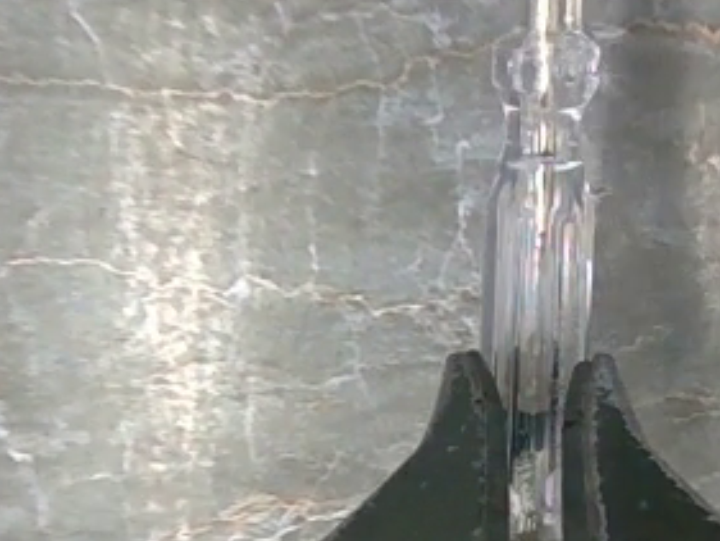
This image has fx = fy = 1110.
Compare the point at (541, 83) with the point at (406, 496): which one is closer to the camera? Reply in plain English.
Closer: the point at (406, 496)
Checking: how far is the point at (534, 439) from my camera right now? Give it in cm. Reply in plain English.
I'd say 11.2 centimetres.
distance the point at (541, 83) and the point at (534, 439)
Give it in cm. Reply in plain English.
4.5 centimetres or so.
